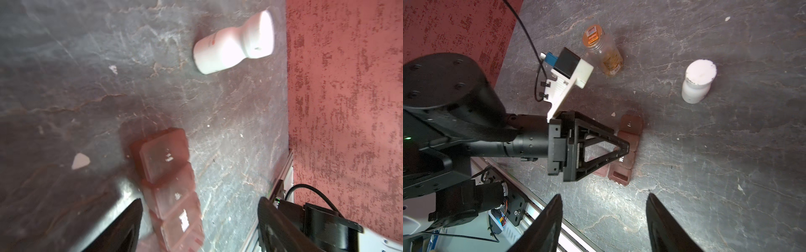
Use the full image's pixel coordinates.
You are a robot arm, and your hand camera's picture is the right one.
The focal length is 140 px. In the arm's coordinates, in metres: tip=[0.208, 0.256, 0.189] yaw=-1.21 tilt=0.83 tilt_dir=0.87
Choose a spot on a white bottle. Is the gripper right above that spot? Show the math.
White bottle: at (697, 83)
Going straight down, the gripper lands at: (649, 175)
Error right in the image ≈ 0.079 m
Error up in the image ≈ 0.110 m
Image right, in the arm's axes = (cos(yaw), sin(yaw)) = (cos(-1.21), sin(-1.21)) = (0.353, -0.936)
Image up, in the arm's axes = (-sin(yaw), cos(yaw)) = (0.936, 0.353)
Move = error right × image right + error up × image up = 0.079 × (0.353, -0.936) + 0.110 × (0.936, 0.353) = (0.131, -0.035) m
New position = tip + move = (0.208, 0.256) + (0.131, -0.035) = (0.339, 0.221) m
Distance to move = √(0.131² + (-0.035)²) = 0.136 m
Lined up (within 0.02 m)? 0.136 ≥ 0.02, so no
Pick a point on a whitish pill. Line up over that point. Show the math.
Whitish pill: at (613, 114)
Going straight down, the gripper lands at: (649, 175)
Error right in the image ≈ -0.064 m
Error up in the image ≈ 0.112 m
Image right, in the arm's axes = (cos(yaw), sin(yaw)) = (cos(-1.21), sin(-1.21)) = (0.353, -0.936)
Image up, in the arm's axes = (-sin(yaw), cos(yaw)) = (0.936, 0.353)
Move = error right × image right + error up × image up = -0.064 × (0.353, -0.936) + 0.112 × (0.936, 0.353) = (0.082, 0.099) m
New position = tip + move = (0.208, 0.256) + (0.082, 0.099) = (0.290, 0.355) m
Distance to move = √(0.082² + 0.099²) = 0.129 m
Lined up already (within 0.02 m)? 0.129 ≥ 0.02, so no
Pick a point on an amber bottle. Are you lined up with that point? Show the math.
Amber bottle: at (603, 50)
Going straight down, the gripper lands at: (649, 175)
Error right in the image ≈ -0.045 m
Error up in the image ≈ 0.195 m
Image right, in the arm's axes = (cos(yaw), sin(yaw)) = (cos(-1.21), sin(-1.21)) = (0.353, -0.936)
Image up, in the arm's axes = (-sin(yaw), cos(yaw)) = (0.936, 0.353)
Move = error right × image right + error up × image up = -0.045 × (0.353, -0.936) + 0.195 × (0.936, 0.353) = (0.167, 0.111) m
New position = tip + move = (0.208, 0.256) + (0.167, 0.111) = (0.375, 0.367) m
Distance to move = √(0.167² + 0.111²) = 0.201 m
Lined up (within 0.02 m)? 0.201 ≥ 0.02, so no
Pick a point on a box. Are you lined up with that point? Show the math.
Box: at (631, 125)
Going straight down, the gripper lands at: (649, 175)
Error right in the image ≈ -0.021 m
Error up in the image ≈ 0.080 m
Image right, in the arm's axes = (cos(yaw), sin(yaw)) = (cos(-1.21), sin(-1.21)) = (0.353, -0.936)
Image up, in the arm's axes = (-sin(yaw), cos(yaw)) = (0.936, 0.353)
Move = error right × image right + error up × image up = -0.021 × (0.353, -0.936) + 0.080 × (0.936, 0.353) = (0.067, 0.048) m
New position = tip + move = (0.208, 0.256) + (0.067, 0.048) = (0.275, 0.304) m
Distance to move = √(0.067² + 0.048²) = 0.082 m
Lined up (within 0.02 m)? 0.082 ≥ 0.02, so no
